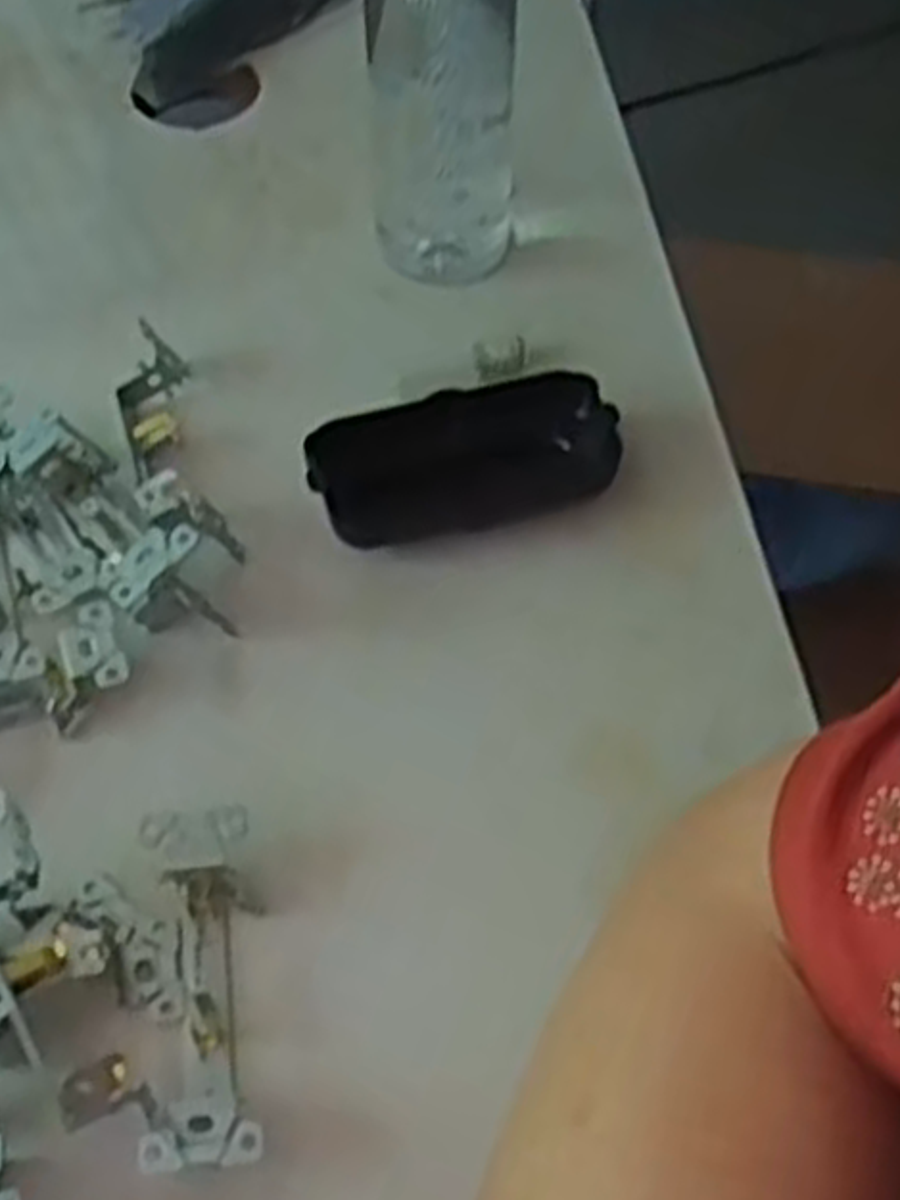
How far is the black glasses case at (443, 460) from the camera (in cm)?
51.5
